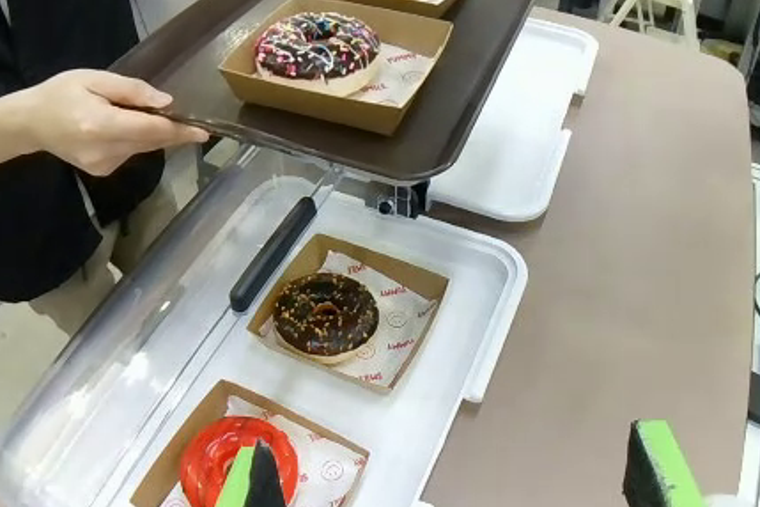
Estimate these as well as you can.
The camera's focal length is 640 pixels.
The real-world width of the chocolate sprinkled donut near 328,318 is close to 9 centimeters.
